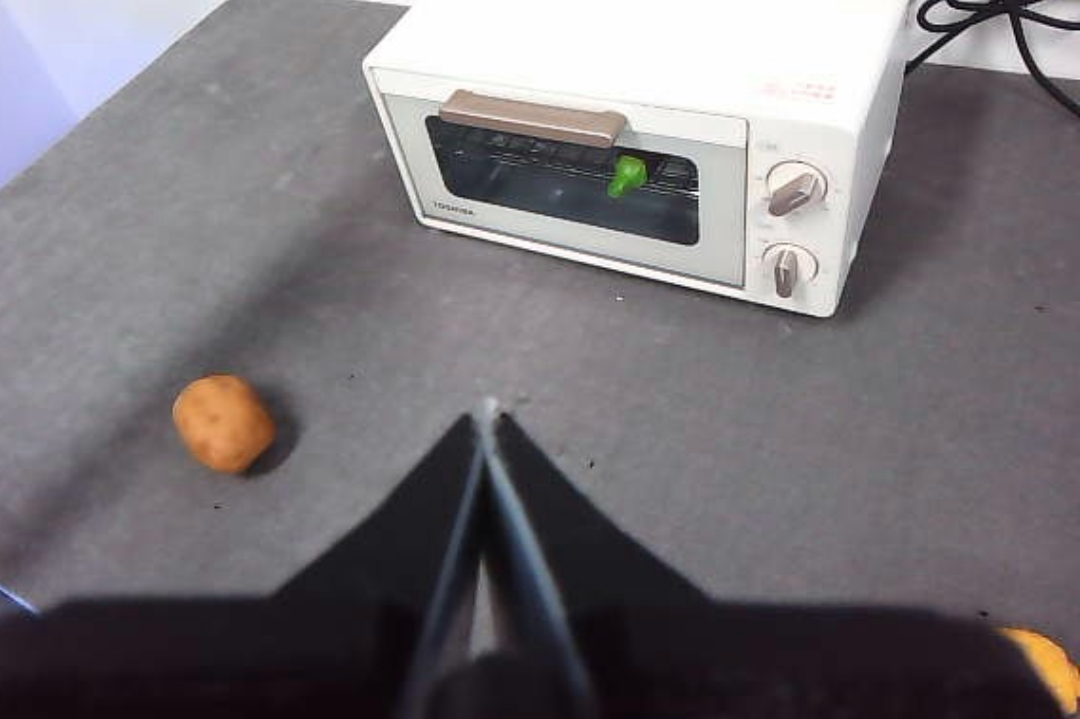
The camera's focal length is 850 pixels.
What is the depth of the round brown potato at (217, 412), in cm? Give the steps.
True span ≈ 7.8 cm
Opposite edges: (197, 379), (249, 465)
Span in the image = √((249 - 197)² + (465 - 379)²) = 100 px
Depth = focal length · true span / span in the image = 850 · 7.8 / 100 = 66.3 cm
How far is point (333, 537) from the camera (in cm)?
60.6
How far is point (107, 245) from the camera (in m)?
0.871
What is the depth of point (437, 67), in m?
0.627
